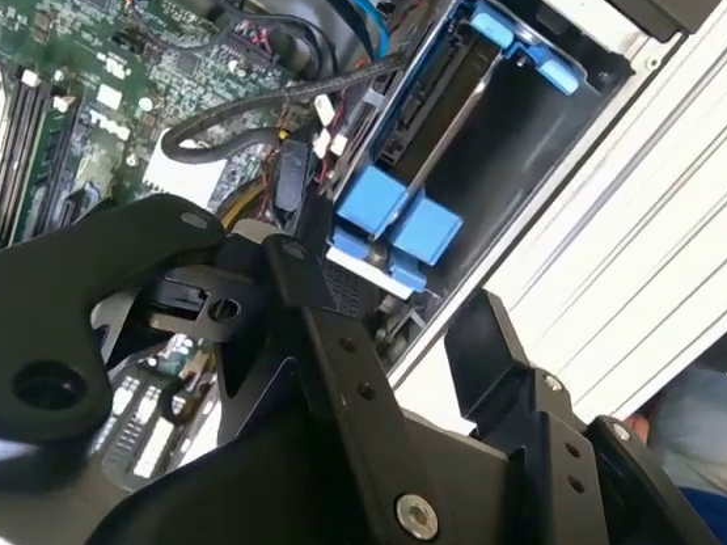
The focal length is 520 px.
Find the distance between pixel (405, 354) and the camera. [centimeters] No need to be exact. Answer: 26 centimeters
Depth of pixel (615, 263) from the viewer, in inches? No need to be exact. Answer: 16 inches
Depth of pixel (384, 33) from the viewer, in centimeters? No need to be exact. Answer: 23 centimeters
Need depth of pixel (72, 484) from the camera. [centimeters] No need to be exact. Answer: 6 centimeters
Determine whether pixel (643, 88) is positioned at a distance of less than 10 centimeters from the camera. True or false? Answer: false
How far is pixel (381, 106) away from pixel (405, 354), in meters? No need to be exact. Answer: 0.12 meters
